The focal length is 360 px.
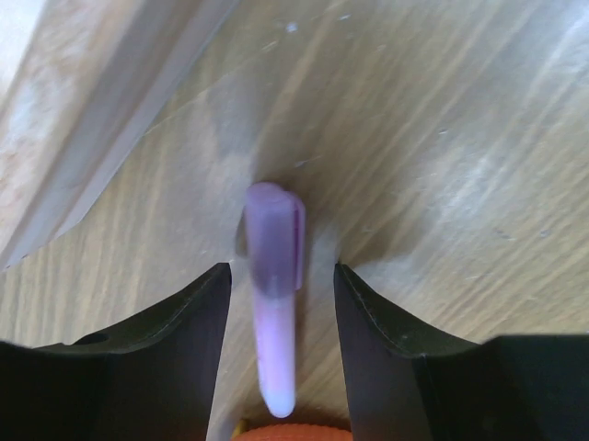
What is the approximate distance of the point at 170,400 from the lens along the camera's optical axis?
0.078m

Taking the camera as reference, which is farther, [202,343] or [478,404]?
[202,343]

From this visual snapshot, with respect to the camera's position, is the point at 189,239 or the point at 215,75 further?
the point at 189,239

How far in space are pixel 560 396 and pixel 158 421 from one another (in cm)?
7.1

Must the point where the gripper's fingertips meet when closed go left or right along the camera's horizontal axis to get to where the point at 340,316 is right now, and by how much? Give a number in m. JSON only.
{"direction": "right", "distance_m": 0.021}

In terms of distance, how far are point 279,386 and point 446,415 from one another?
13.5 centimetres

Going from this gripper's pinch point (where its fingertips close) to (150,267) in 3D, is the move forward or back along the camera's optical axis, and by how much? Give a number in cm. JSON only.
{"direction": "forward", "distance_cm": 2.6}

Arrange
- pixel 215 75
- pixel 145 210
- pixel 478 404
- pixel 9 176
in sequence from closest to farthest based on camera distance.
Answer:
pixel 478 404 < pixel 9 176 < pixel 215 75 < pixel 145 210

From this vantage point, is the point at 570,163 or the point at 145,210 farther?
the point at 145,210

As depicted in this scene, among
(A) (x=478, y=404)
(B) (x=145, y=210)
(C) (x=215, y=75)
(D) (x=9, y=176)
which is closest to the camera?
(A) (x=478, y=404)

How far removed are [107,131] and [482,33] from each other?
11.6cm

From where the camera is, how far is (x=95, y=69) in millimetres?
80

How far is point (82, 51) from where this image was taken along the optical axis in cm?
7.8

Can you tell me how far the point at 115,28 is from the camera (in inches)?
2.94

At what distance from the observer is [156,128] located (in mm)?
140

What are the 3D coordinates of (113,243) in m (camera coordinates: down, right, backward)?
(0.009, -0.088, -0.172)

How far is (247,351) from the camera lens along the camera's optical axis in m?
0.189

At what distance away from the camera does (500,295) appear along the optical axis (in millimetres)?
144

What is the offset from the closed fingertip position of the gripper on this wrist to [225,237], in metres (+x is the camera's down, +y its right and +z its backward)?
(-0.013, -0.025, -0.008)

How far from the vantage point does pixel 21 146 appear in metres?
0.092

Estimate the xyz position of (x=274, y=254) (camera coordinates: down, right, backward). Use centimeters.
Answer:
(1.1, -0.8, -13.2)

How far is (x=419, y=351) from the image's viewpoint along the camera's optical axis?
63 millimetres

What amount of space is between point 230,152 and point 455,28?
0.085m

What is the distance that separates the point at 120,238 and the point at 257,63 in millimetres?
105

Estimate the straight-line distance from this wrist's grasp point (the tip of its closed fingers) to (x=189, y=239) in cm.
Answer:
4.6

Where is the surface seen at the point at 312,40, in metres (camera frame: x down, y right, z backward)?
(-0.059, 0.005, -0.115)

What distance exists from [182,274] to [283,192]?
0.074 metres
